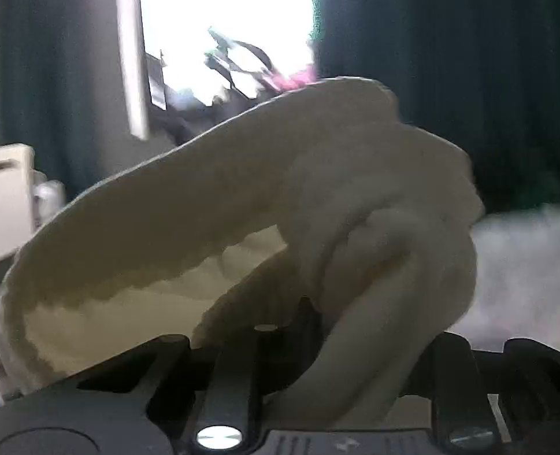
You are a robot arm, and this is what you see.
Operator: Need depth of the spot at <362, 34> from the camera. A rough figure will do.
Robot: Its depth is about 137 centimeters.
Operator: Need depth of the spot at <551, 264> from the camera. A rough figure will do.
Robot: Its depth is about 42 centimeters.
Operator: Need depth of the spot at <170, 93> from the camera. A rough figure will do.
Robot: Its depth is about 182 centimeters.
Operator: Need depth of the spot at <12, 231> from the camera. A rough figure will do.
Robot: Its depth is about 129 centimeters.
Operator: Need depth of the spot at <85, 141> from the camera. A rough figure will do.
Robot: Its depth is about 174 centimeters.
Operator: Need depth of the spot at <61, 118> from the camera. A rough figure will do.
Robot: Its depth is about 173 centimeters.
